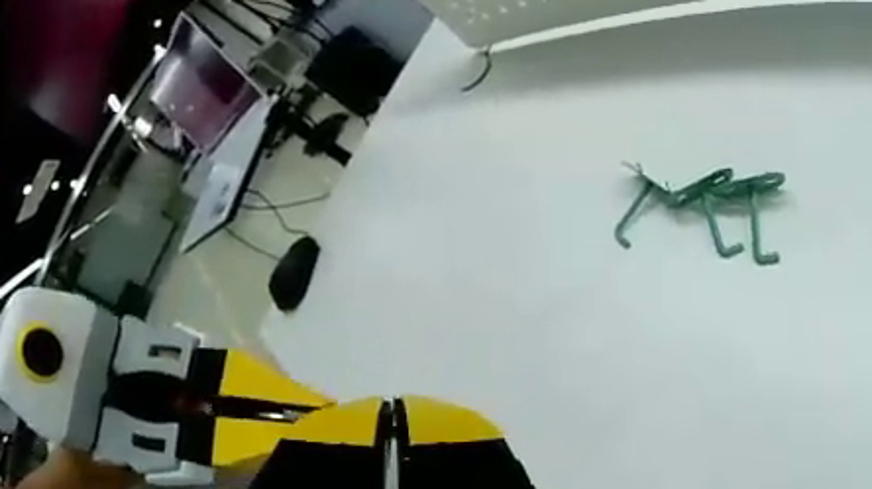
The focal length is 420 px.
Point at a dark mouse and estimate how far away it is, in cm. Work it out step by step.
Pixel: (291, 277)
Endpoints: (277, 306), (311, 238)
Span in the image = √((311 - 277)² + (306 - 238)²) = 76 px
Actual span ≈ 9.6 cm
Depth = focal length · actual span / span in the image = 420 · 9.6 / 76 = 53.1 cm
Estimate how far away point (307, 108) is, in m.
4.423
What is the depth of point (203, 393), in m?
0.149
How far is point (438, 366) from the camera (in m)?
0.277
